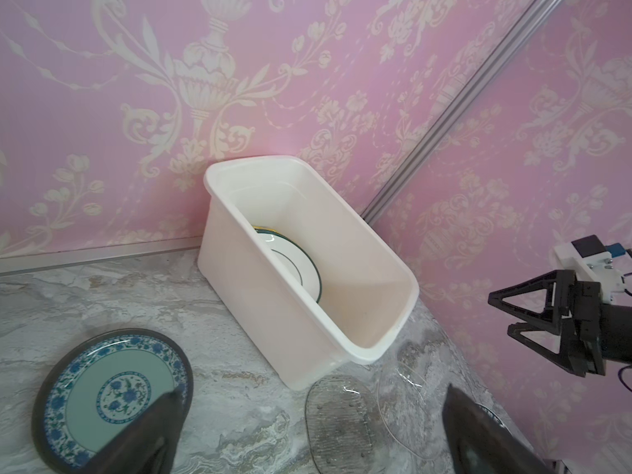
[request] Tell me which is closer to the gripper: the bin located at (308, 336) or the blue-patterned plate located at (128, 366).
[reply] the bin
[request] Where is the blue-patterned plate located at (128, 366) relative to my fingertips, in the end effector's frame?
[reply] left by 22.8 cm / down by 19.8 cm / forward by 19.2 cm
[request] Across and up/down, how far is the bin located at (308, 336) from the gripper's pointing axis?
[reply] left by 0.1 cm / down by 17.3 cm
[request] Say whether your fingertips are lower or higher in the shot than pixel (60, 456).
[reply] higher
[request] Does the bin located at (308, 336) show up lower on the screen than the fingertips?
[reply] no
